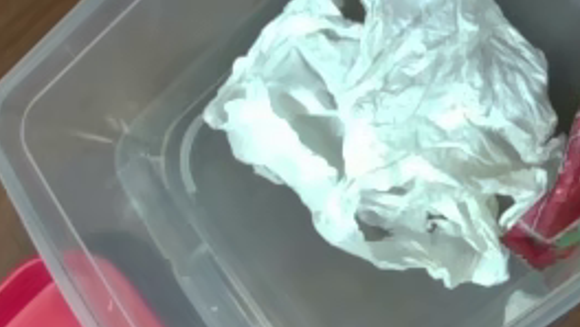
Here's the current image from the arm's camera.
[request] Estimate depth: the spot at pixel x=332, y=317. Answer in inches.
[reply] I'd estimate 12.9 inches.
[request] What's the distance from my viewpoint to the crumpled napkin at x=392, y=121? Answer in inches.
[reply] Close to 11.4 inches.
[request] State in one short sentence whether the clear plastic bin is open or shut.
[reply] The clear plastic bin is open.
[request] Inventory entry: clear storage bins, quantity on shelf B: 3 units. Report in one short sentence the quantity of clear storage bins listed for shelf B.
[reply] The entry lists 3 units on shelf B.
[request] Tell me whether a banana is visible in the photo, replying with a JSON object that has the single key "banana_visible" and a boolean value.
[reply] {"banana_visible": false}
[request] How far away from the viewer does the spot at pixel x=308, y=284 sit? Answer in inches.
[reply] 13.1 inches.
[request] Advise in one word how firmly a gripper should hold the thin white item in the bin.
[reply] Gently
